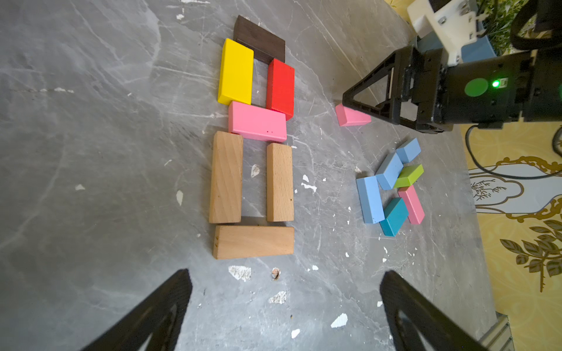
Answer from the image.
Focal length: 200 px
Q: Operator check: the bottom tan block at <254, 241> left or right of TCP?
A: left
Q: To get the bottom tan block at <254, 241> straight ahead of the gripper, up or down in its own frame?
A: down
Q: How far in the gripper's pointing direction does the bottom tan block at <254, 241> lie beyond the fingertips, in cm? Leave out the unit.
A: 6.5
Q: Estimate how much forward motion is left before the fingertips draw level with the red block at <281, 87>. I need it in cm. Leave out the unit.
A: 17.3
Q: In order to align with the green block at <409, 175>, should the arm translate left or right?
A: right
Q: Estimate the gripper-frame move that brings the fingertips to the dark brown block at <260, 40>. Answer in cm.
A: left by 2.4, then up by 10.9, then forward by 19.2
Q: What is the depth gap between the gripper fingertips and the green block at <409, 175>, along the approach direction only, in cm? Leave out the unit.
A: 21.1
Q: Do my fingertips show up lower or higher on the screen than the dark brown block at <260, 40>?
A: lower
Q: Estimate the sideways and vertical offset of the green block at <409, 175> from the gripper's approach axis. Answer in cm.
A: right by 20.1, then down by 6.1
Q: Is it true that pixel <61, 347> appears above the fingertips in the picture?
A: no
